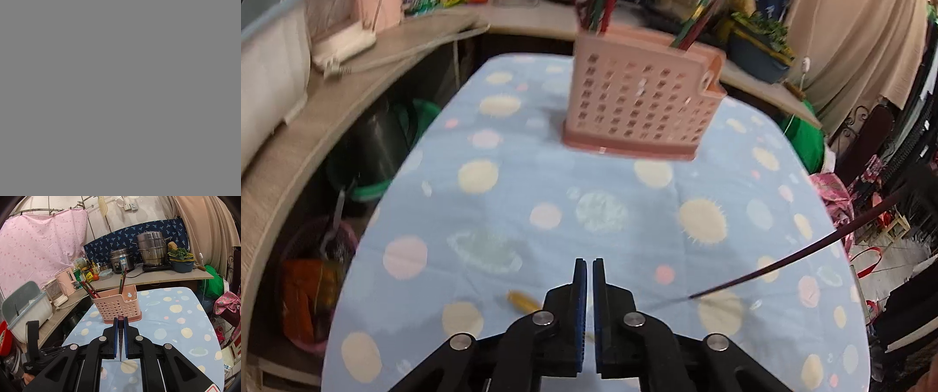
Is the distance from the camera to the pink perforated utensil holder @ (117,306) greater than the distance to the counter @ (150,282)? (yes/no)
No.
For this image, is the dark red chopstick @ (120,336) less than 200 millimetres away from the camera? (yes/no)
Yes.
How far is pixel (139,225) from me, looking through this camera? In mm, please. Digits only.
872
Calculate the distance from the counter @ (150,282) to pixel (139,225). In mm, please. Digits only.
789
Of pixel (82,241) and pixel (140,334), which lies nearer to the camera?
pixel (140,334)
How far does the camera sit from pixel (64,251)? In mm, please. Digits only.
916
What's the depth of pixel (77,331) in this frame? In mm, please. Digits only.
440
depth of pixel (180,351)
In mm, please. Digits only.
211
